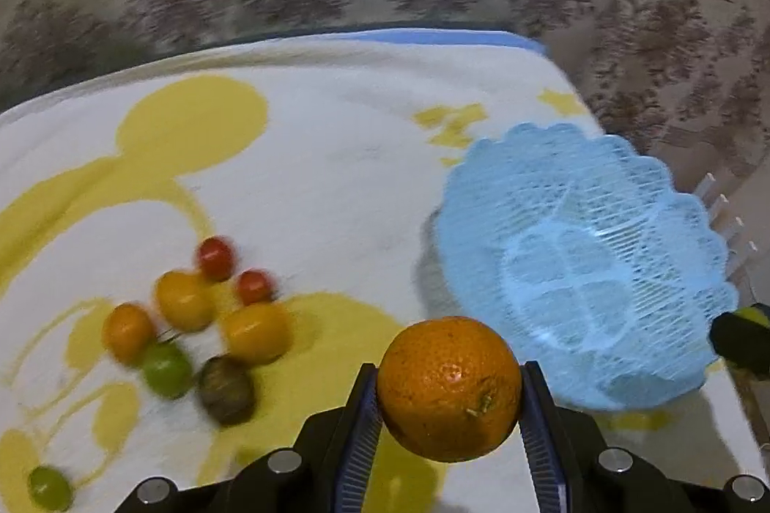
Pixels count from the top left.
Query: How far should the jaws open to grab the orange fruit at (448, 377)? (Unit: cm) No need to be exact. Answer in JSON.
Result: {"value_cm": 4}
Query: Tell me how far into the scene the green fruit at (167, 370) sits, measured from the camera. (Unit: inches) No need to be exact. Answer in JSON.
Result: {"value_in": 9}
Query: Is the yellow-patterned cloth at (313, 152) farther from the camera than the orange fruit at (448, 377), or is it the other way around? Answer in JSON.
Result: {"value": "yellow-patterned cloth"}
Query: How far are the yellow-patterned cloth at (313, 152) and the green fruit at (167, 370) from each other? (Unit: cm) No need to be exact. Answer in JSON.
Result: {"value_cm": 20}
